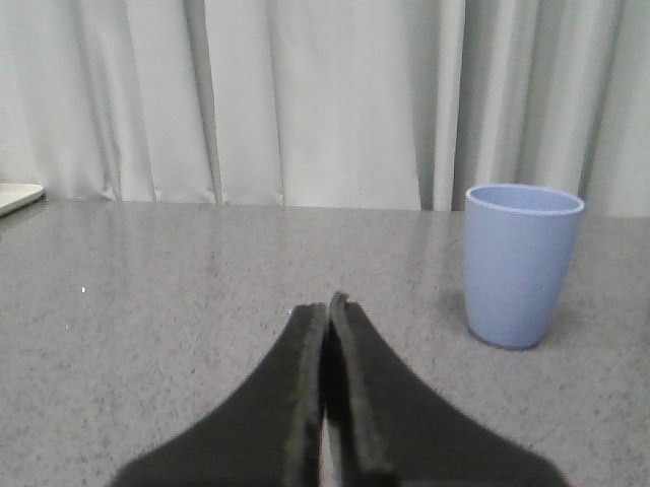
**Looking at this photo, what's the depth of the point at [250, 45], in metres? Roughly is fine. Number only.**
0.64

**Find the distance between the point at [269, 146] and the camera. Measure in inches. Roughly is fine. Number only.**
27

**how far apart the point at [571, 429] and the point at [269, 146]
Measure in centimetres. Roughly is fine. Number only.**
50

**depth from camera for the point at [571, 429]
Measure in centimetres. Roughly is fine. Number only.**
29

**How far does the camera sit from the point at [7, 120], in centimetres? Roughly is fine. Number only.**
69

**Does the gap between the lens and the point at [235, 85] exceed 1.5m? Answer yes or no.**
No.

